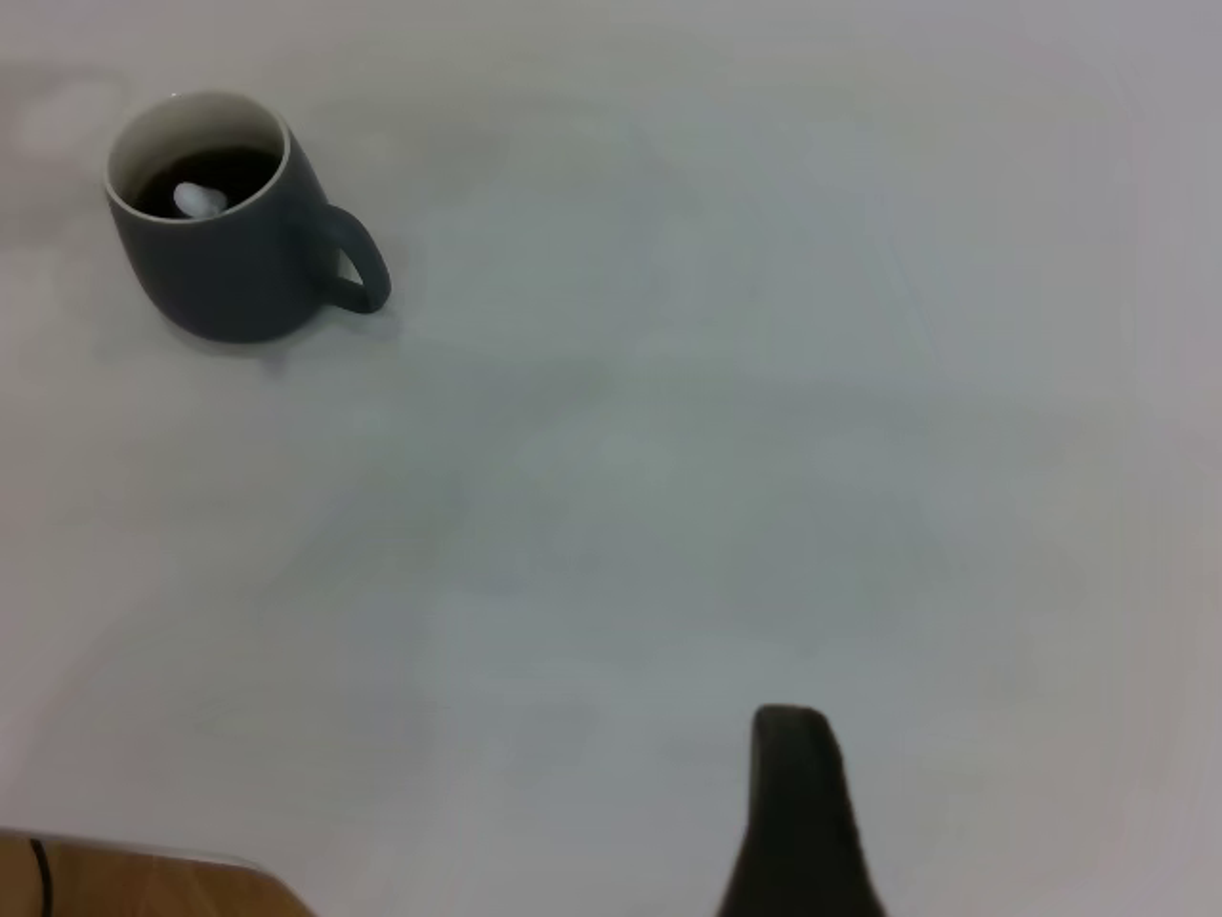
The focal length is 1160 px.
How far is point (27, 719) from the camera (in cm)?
47.2
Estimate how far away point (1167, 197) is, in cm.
61.4
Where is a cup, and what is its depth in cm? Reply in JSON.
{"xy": [220, 258], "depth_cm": 51.2}
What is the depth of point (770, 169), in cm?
62.5
